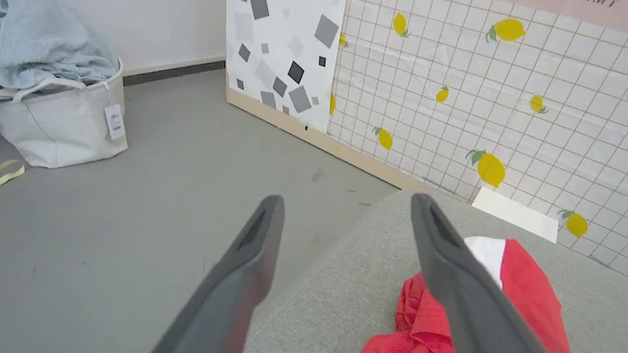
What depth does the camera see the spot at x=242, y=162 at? Roughly 122.5 cm.
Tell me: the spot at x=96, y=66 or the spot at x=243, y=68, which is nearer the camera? The spot at x=96, y=66.
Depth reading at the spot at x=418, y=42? Roughly 93.0 cm.
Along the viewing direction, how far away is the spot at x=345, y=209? Roughly 105.5 cm.
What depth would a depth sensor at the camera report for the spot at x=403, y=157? Roughly 111.0 cm.
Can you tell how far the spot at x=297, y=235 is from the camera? Roughly 93.6 cm.
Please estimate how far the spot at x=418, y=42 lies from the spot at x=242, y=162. Roughly 71.8 cm.
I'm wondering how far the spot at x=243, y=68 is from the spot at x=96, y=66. Roughly 53.9 cm.
